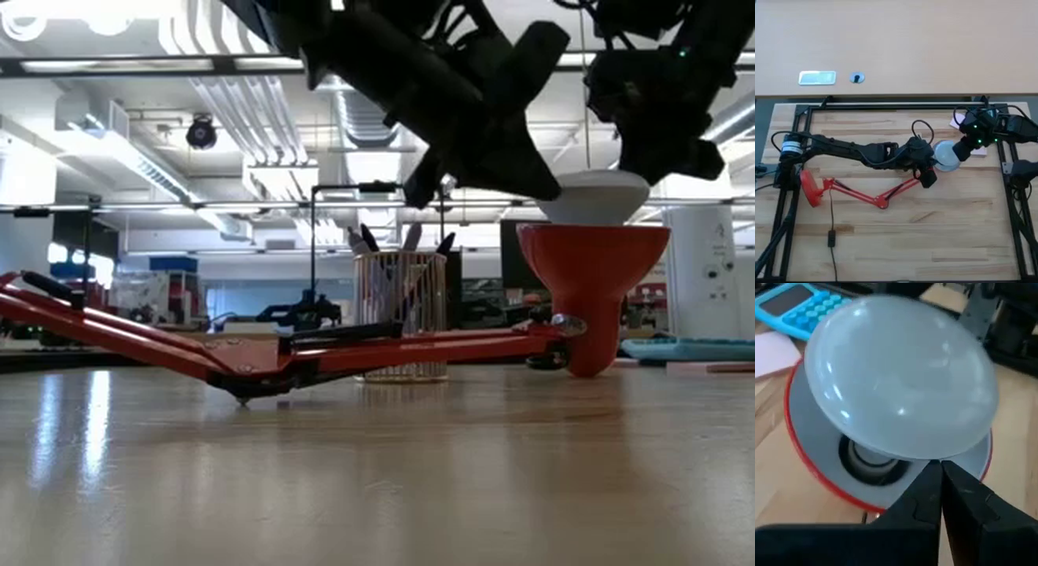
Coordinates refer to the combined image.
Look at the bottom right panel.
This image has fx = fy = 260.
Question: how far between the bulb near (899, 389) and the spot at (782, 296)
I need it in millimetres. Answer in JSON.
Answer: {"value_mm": 366}

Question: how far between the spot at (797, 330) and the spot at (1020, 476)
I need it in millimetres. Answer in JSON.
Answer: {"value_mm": 334}

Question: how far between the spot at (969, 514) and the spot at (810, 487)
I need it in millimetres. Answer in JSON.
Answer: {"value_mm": 214}

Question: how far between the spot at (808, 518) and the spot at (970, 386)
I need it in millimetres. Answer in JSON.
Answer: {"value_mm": 189}

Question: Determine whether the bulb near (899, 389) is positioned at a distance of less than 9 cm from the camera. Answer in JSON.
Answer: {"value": false}

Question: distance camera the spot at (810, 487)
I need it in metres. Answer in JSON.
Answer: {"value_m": 0.249}

